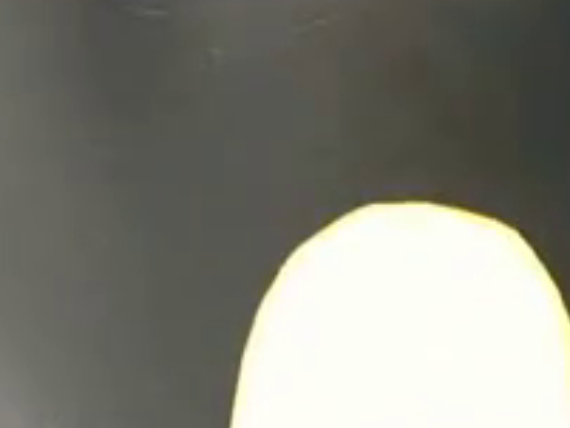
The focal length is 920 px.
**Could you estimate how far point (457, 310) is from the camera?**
4.3 inches

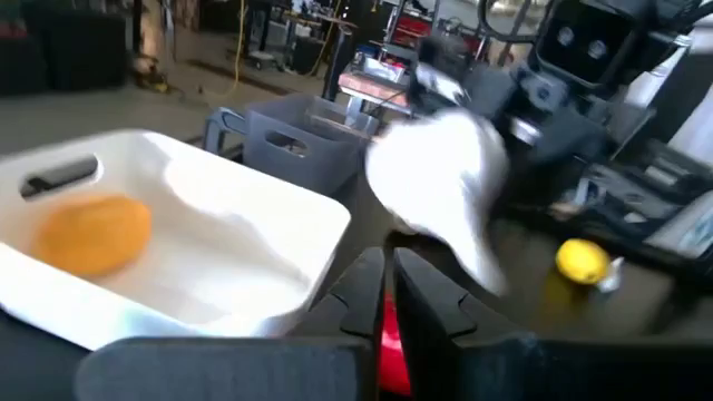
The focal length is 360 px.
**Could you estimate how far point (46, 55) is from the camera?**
99.3 inches

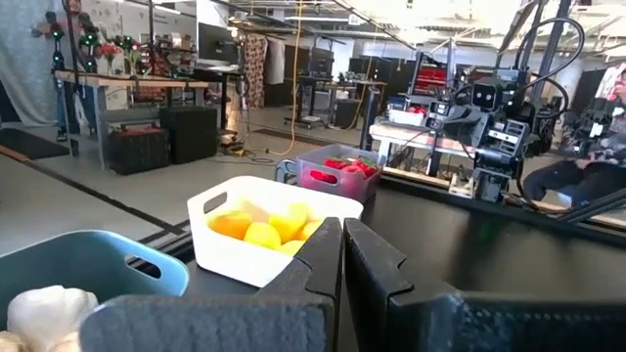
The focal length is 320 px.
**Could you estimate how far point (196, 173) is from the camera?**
126.4 inches

